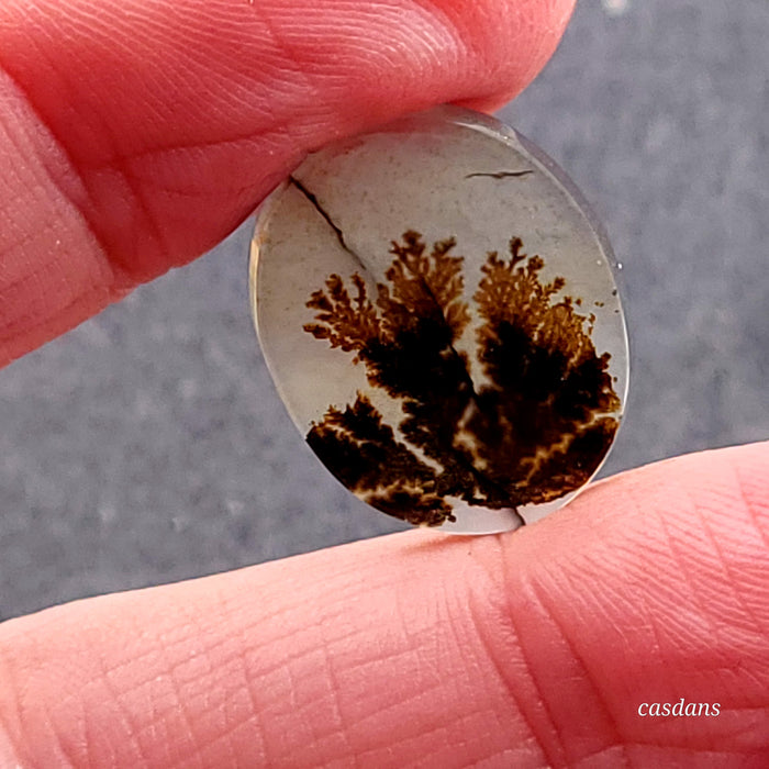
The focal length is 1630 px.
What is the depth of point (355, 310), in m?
0.082
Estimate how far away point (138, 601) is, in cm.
9.1
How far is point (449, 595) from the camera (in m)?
0.086
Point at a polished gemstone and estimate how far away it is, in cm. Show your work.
Pixel: (442, 321)
Edge pixels: (359, 136), (534, 519)
Span in the image = √((534 - 359)² + (519 - 136)²) = 421 px
Physical span ≈ 2.1 cm
Depth = focal length · physical span / span in the image = 1630 · 2.1 / 421 = 8.1 cm
